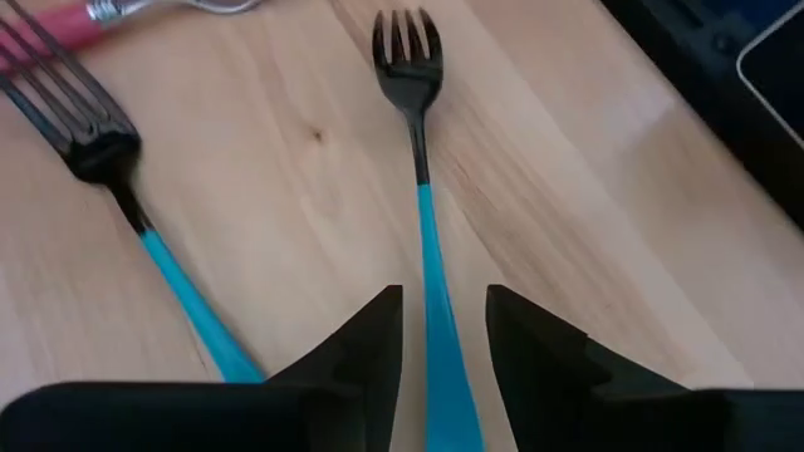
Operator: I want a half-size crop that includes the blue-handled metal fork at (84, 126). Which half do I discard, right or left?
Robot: right
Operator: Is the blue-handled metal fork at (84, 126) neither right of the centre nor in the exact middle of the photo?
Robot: yes
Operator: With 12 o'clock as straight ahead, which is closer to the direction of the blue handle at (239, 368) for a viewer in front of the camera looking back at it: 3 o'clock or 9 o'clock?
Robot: 3 o'clock
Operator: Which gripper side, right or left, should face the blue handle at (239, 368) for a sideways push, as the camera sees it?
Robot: left
